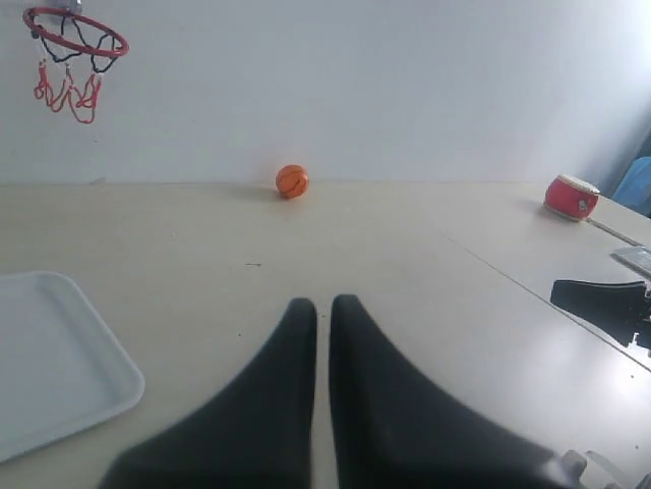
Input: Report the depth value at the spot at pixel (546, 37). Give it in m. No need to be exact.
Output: Roughly 1.06 meters from the viewpoint.
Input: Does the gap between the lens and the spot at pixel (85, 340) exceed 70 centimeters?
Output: nope
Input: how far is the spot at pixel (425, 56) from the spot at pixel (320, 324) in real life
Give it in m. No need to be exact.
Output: My estimate is 0.58 meters.
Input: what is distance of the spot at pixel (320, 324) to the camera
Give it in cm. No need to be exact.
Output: 58 centimeters.
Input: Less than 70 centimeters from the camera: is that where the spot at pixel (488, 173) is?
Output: nope
